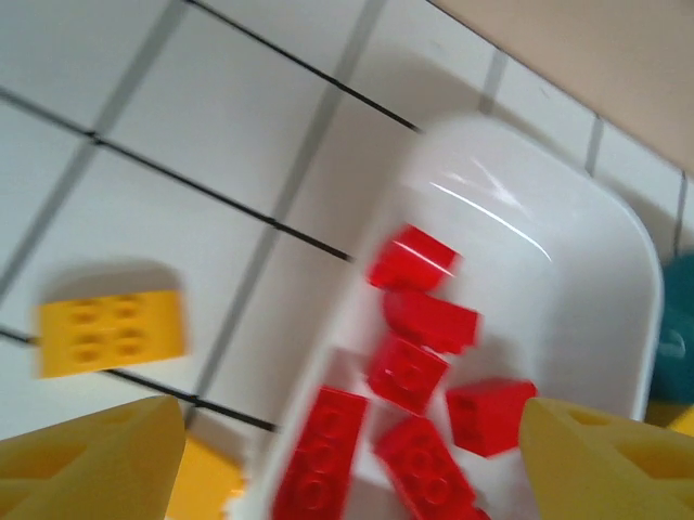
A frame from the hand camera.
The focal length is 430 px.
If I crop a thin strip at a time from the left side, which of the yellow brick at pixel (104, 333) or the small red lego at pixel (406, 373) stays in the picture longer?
The small red lego.
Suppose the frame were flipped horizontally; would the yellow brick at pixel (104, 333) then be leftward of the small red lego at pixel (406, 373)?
No.
